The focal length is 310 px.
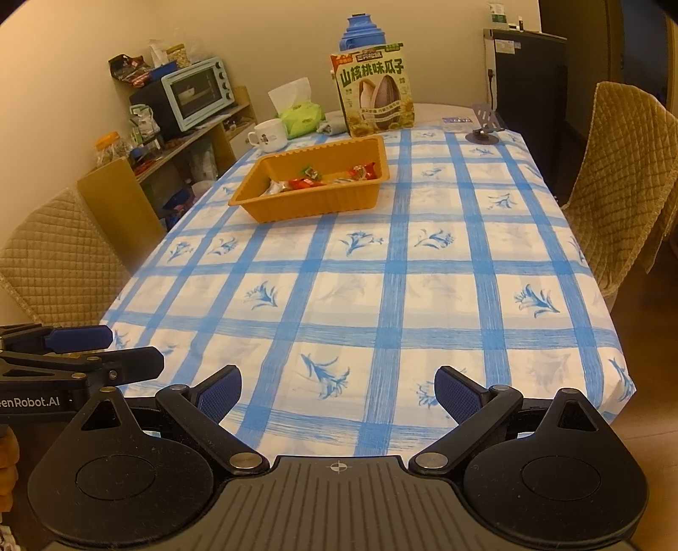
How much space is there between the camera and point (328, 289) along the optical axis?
1.353 feet

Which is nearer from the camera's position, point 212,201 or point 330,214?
point 330,214

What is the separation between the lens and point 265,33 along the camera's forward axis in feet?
3.76

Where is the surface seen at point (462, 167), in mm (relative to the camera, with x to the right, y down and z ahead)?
(254, -258, 579)

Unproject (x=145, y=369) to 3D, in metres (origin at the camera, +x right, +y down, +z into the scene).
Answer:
(-0.110, 0.044, 0.154)

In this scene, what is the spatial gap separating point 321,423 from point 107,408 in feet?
0.81

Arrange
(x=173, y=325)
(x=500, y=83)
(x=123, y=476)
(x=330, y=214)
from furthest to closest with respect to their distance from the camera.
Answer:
(x=500, y=83) > (x=330, y=214) > (x=173, y=325) > (x=123, y=476)

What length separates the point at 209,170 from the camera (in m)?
1.41

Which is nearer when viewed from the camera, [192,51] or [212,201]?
[212,201]

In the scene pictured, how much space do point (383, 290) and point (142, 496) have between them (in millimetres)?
366

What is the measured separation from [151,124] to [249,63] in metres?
0.60

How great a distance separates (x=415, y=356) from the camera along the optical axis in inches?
12.61

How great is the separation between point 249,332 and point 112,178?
3.280 feet

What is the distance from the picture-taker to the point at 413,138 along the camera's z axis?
72.4 cm

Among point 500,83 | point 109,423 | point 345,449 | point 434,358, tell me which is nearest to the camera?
point 109,423

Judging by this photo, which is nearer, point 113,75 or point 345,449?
point 345,449

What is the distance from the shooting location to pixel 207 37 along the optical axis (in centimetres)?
116.8

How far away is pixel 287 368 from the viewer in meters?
0.34

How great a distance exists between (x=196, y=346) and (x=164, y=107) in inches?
50.20

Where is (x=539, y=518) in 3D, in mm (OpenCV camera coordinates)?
(34, 38, 35)

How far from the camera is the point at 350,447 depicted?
0.27 meters

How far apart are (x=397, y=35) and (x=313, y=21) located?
1.304 ft

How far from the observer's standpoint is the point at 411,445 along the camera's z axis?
0.26 m
